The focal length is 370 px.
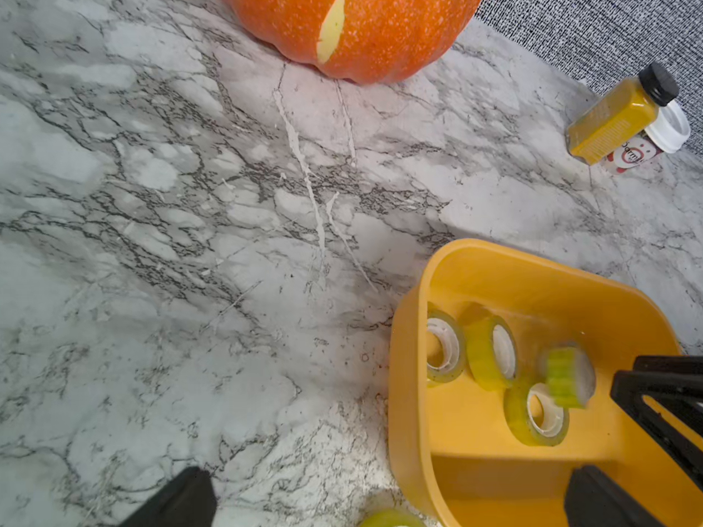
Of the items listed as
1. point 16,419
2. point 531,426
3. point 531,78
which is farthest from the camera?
point 531,78

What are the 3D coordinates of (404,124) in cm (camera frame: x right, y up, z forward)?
(4.9, 11.5, 33.0)

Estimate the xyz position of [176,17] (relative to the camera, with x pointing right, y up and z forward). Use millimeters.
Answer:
(-123, 163, 281)

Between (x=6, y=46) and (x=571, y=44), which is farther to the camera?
(x=571, y=44)

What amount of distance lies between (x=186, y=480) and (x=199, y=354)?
125mm

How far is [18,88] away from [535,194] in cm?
39.7

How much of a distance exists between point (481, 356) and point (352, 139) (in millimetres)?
183

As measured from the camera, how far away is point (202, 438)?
195 mm

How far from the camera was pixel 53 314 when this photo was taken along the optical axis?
193 mm

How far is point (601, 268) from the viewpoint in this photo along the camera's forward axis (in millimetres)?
363

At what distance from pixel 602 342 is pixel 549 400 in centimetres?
9.9

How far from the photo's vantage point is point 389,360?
0.237 meters

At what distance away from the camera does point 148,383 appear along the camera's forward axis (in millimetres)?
196

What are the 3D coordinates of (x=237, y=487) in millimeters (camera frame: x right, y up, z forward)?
(-57, -106, 192)

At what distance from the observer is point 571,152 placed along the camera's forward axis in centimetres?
41.0

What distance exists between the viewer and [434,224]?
30.1 centimetres

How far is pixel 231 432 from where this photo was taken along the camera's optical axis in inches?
7.89

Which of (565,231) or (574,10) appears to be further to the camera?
(574,10)

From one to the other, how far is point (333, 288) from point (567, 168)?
1.043 ft

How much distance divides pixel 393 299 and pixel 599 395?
0.655 ft

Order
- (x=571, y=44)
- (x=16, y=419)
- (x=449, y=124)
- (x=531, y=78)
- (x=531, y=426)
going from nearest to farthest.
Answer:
(x=16, y=419), (x=531, y=426), (x=449, y=124), (x=531, y=78), (x=571, y=44)

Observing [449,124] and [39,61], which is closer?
[39,61]

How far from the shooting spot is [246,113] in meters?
0.274
